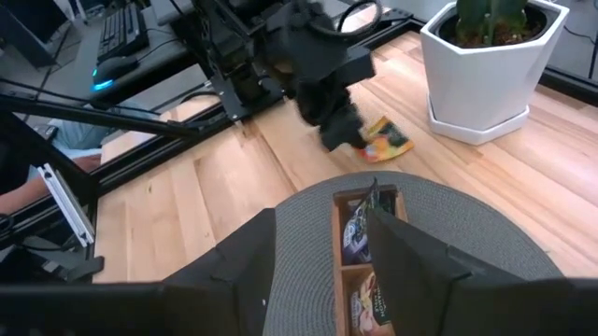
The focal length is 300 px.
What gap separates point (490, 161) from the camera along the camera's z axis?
38.7 centimetres

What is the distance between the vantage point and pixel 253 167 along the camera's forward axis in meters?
0.507

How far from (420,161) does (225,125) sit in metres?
0.370

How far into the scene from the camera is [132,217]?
51.5cm

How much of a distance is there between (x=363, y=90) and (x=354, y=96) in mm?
22

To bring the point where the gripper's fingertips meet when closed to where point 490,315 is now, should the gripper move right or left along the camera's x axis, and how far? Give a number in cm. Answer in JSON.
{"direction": "right", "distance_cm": 2.2}

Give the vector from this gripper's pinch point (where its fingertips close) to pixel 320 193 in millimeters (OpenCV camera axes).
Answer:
(23, 15, 320)

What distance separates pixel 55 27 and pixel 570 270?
5.441 meters

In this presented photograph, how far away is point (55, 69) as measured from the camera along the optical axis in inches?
141.51

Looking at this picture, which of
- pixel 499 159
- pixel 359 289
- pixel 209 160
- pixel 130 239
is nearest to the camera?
pixel 359 289

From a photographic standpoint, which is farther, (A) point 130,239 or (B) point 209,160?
(B) point 209,160

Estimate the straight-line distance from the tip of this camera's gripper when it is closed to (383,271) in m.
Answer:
0.027

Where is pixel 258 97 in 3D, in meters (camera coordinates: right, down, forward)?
(-0.075, -0.143, 0.598)

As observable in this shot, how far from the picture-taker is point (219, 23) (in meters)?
0.474

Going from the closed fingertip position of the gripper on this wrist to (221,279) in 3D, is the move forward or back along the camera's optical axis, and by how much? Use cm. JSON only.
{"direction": "back", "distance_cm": 5.1}

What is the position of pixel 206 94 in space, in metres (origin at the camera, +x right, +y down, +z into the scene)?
(-0.212, -0.177, 0.709)

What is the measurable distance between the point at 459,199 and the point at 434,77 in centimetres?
16.1

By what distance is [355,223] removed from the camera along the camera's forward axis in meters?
0.315

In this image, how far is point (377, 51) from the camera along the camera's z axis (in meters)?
0.624

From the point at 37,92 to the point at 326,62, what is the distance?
1.520ft

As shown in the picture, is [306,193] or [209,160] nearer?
[306,193]

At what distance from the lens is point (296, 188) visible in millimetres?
451

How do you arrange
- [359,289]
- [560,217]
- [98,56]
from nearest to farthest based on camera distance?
[359,289]
[560,217]
[98,56]

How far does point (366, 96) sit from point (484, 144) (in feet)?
0.691

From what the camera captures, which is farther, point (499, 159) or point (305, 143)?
point (305, 143)

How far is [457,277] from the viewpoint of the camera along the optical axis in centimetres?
6.0

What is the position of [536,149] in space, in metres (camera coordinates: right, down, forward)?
(0.303, -0.025, 0.377)
